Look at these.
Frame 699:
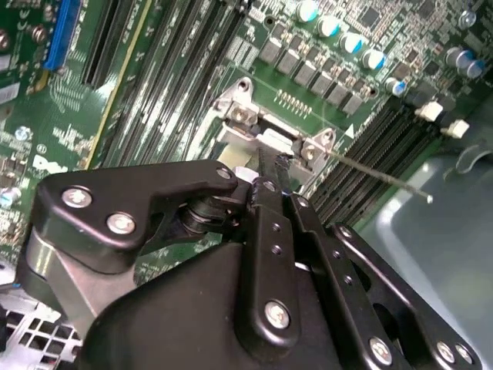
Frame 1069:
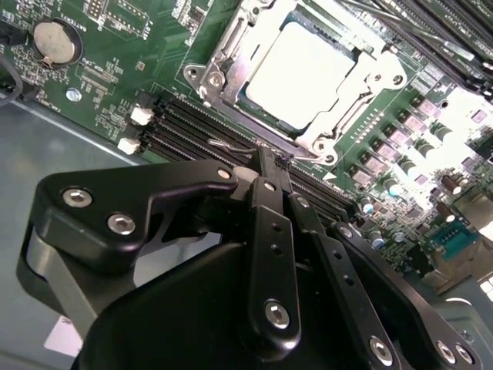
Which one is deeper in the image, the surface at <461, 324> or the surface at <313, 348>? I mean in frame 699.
surface at <461, 324>

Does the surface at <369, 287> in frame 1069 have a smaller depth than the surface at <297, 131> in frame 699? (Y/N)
Y

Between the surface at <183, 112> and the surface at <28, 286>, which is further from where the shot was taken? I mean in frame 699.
surface at <183, 112>

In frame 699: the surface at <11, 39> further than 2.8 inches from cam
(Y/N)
Y

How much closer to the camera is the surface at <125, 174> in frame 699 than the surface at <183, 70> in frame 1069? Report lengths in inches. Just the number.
3

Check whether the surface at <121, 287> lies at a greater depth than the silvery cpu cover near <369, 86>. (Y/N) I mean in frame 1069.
N

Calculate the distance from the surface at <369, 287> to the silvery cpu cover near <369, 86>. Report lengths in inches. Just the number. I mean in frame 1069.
4

